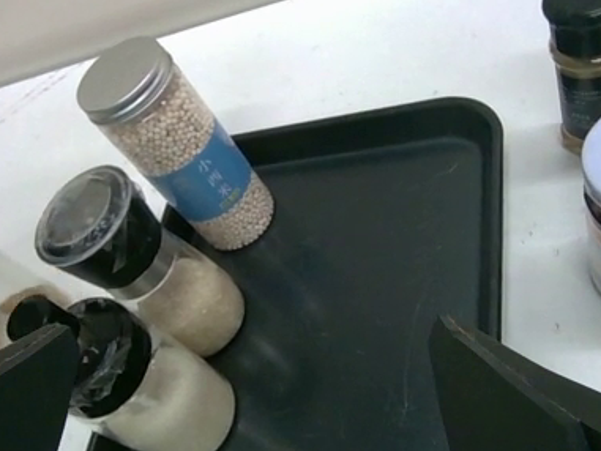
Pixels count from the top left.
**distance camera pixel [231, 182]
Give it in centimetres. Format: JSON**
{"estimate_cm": 40.0}

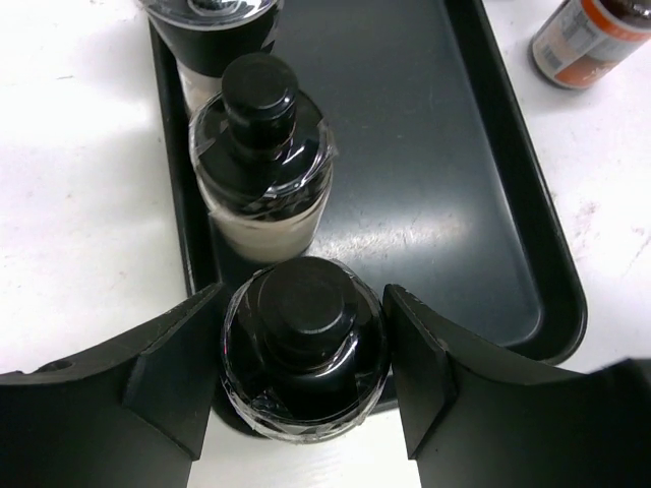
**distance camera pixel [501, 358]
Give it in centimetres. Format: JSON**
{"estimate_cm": 7.7}

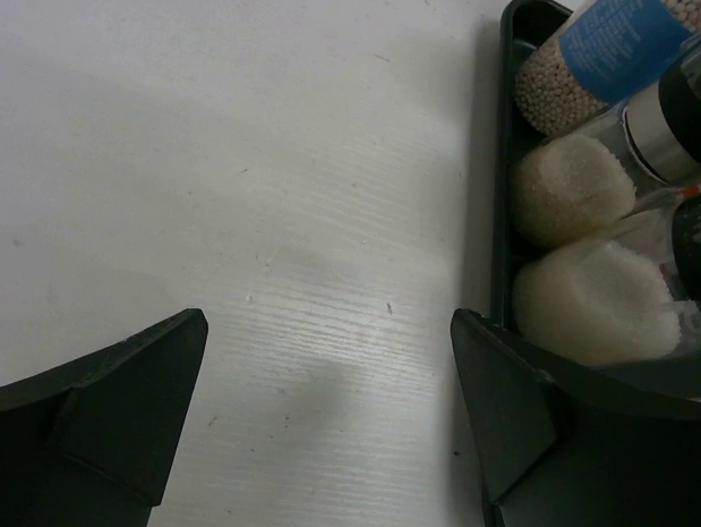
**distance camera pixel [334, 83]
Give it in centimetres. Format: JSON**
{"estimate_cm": 24.0}

